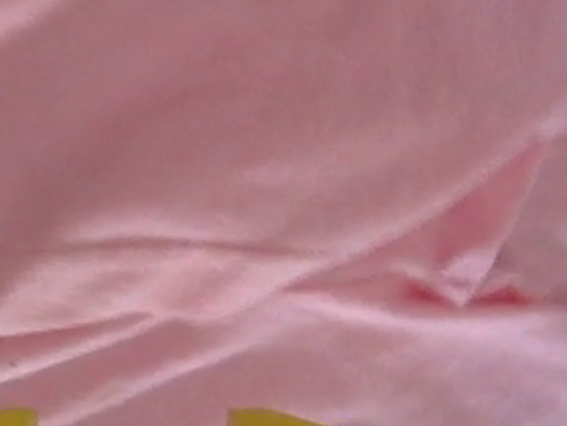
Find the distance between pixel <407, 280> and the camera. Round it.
Roughly 0.24 m.
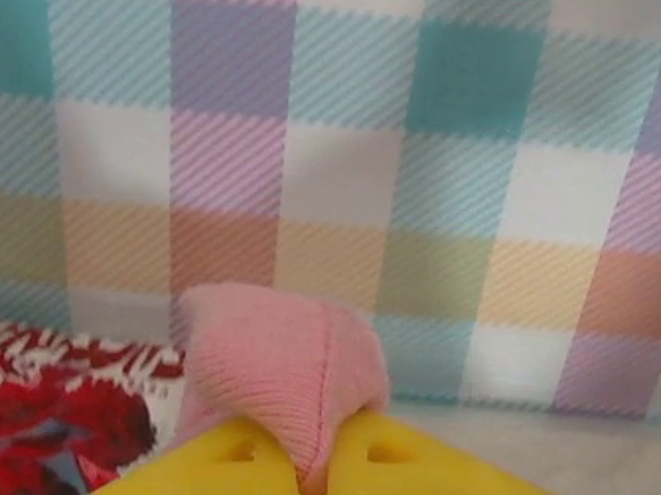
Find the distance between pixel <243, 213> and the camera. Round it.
Roughly 0.62 m.
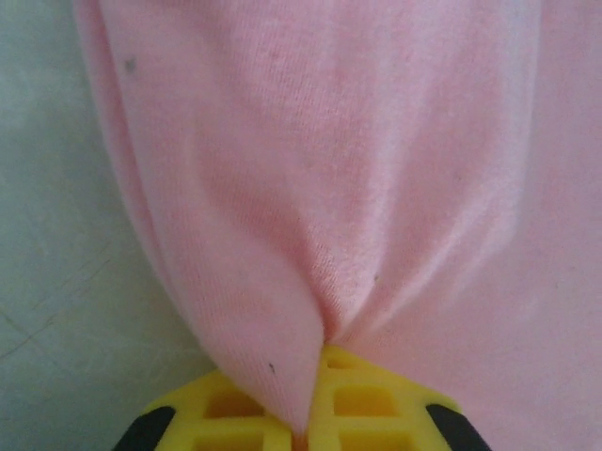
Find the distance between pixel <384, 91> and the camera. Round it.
Roughly 0.09 m.
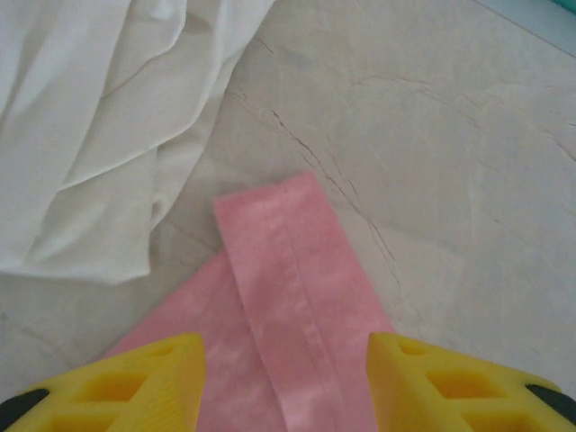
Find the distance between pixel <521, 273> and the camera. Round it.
Roughly 0.16 m.
